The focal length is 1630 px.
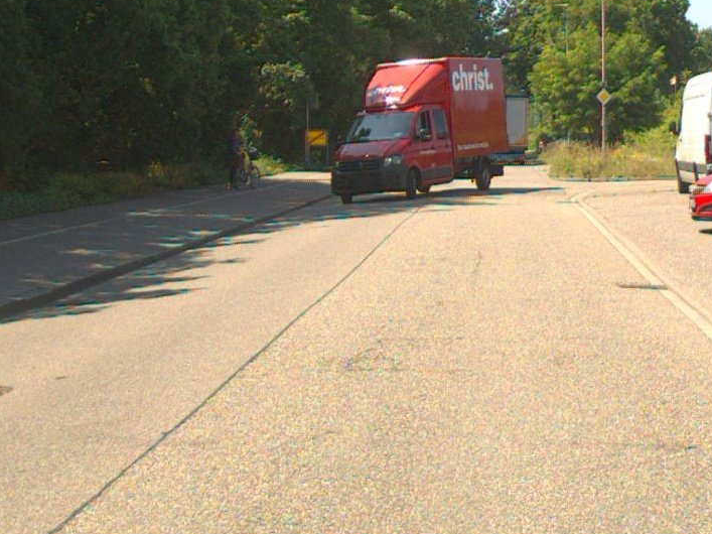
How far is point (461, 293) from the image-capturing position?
629 inches

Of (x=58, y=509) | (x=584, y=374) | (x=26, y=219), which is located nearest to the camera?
(x=58, y=509)

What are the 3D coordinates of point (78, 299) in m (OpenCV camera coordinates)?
(-2.95, 0.32, 18.03)

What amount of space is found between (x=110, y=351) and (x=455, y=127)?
30094 millimetres

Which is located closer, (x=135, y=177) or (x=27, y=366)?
(x=27, y=366)

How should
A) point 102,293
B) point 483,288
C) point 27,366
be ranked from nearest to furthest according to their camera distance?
point 27,366 → point 483,288 → point 102,293

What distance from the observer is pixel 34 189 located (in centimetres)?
3608

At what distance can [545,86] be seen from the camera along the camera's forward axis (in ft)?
247

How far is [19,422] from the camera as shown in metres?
9.48

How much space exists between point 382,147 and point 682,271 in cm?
2154

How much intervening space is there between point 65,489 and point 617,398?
143 inches

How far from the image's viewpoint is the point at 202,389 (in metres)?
10.3

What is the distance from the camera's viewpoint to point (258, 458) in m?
8.00

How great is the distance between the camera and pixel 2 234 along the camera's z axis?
26295 mm

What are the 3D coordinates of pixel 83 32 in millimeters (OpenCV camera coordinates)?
(-6675, -5519, 40763)

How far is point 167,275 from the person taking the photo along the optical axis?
2038 cm

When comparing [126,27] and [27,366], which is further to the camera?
[126,27]

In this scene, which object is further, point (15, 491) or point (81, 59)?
point (81, 59)

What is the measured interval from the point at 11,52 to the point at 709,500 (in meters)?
28.6

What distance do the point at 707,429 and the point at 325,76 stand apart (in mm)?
69665

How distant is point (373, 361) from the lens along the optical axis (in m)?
11.4

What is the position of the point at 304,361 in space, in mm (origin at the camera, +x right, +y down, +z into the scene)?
(-347, 614, 11400)

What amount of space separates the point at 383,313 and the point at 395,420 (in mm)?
5177
